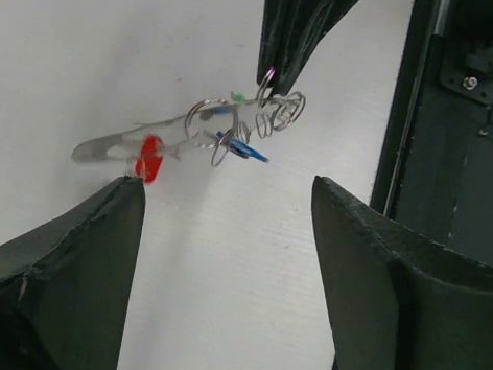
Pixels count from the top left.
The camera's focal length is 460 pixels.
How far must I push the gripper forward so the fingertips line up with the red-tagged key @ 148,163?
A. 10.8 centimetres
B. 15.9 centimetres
B.
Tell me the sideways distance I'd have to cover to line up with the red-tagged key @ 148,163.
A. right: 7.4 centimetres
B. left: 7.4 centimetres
B.
